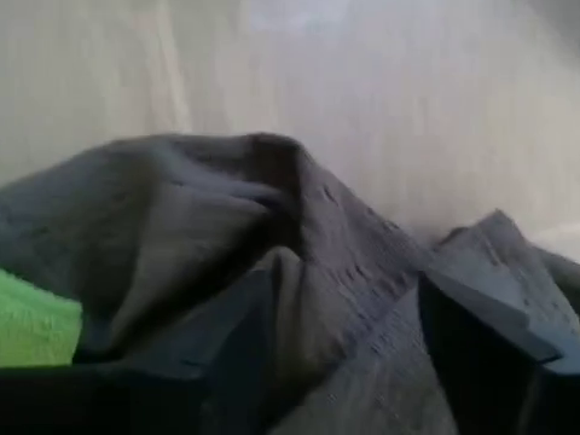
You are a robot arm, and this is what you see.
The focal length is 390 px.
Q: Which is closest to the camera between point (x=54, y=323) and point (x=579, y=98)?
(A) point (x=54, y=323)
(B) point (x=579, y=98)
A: A
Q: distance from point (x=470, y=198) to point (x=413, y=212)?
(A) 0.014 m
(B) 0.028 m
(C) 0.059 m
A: B
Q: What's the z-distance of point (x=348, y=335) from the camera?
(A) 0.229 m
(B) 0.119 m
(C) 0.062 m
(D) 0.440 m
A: B
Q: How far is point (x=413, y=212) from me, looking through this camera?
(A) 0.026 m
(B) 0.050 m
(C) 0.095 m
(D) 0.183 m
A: D
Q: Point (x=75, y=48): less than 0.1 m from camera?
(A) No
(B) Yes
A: A
